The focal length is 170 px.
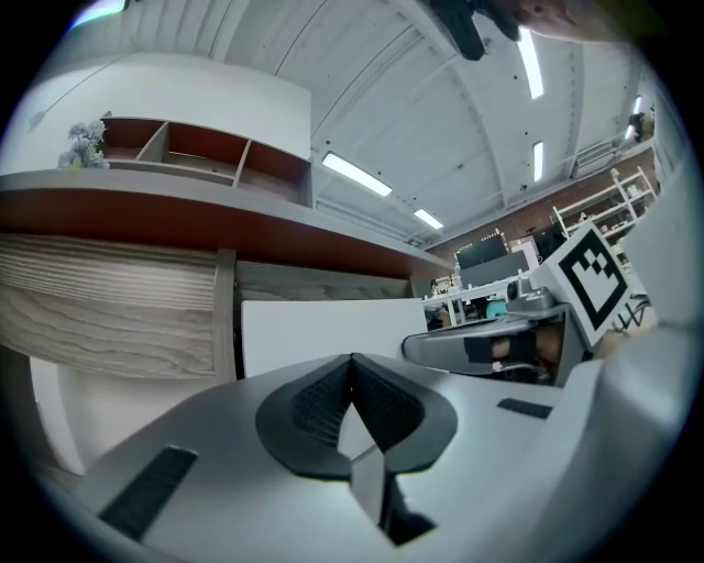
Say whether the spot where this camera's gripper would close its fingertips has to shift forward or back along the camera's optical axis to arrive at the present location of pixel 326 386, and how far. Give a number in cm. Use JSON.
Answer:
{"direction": "back", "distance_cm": 3.1}

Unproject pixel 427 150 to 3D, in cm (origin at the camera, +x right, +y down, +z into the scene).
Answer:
(117.1, -200.3, 204.7)

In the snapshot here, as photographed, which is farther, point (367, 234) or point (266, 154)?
point (266, 154)

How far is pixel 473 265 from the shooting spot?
1.80 m

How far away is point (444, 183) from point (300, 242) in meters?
3.74

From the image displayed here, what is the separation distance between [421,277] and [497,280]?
6.571 ft

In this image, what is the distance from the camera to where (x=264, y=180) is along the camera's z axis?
57.2 centimetres

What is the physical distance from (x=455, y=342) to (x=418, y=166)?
10.419 feet

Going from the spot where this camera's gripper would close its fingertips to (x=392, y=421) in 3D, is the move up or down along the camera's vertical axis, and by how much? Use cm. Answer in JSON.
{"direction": "down", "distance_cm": 1.9}

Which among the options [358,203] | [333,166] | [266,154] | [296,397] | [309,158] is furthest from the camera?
[358,203]

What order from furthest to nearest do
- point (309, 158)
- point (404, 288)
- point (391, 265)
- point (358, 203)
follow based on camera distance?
point (358, 203)
point (309, 158)
point (404, 288)
point (391, 265)

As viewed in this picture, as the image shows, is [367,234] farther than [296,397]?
Yes

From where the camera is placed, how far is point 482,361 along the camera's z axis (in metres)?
0.09

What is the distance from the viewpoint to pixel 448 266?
0.761ft

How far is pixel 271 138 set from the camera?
26.05 inches

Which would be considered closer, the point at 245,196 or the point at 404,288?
the point at 245,196

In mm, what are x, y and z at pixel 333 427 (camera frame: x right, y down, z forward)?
(-11, 89, 80)

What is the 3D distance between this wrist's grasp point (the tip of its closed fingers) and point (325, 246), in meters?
0.08

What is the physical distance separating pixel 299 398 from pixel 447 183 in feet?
12.55

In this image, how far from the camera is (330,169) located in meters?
2.23

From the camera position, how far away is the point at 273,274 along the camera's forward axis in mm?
124

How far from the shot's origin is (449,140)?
1836mm

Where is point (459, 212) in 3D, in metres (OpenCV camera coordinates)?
(2.748, -1.702, 3.634)

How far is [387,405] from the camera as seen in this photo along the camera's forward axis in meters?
0.07

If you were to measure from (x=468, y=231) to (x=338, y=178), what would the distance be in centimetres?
379.0

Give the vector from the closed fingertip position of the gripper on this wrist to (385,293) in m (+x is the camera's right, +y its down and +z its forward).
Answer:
(0.034, -0.036, 0.093)

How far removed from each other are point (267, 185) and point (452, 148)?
2942mm
